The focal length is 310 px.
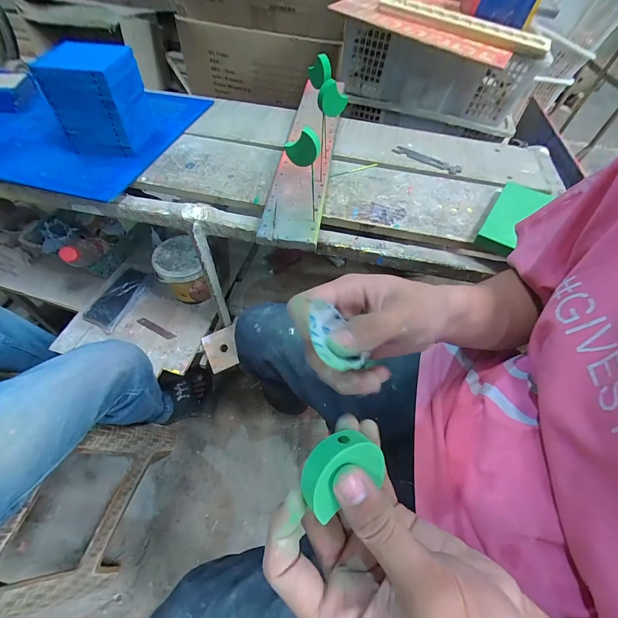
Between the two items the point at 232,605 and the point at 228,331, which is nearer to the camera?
the point at 232,605

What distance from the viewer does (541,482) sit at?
0.255m

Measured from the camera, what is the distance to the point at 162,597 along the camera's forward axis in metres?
0.704

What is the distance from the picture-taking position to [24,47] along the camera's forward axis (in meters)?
1.335

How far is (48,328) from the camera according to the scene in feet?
3.316

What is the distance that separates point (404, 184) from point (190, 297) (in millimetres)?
547

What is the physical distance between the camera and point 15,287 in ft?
2.550

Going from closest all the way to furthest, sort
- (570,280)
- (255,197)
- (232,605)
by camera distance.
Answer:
1. (570,280)
2. (232,605)
3. (255,197)

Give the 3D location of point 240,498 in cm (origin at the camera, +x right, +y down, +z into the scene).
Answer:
(-17.9, 49.2, 80.1)

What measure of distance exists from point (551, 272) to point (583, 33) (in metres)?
1.391

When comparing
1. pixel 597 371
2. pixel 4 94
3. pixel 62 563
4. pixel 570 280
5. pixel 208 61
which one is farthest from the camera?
pixel 208 61

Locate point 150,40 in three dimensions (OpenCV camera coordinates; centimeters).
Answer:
(-60.6, -102.7, 117.6)

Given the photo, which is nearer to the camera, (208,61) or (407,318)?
(407,318)

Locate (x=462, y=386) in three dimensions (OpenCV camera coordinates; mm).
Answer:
(170, 86, 342)

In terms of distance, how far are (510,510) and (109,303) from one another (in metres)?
0.835

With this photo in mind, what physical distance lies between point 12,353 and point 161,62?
1.359 m

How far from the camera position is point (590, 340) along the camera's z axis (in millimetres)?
233

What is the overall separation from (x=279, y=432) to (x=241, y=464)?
0.430ft

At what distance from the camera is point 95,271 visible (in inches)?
31.24

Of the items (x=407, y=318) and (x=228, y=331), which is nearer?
(x=407, y=318)

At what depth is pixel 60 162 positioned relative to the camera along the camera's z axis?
55.1cm

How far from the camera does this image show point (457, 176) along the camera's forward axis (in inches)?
22.82

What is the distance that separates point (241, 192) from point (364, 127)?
0.374 m
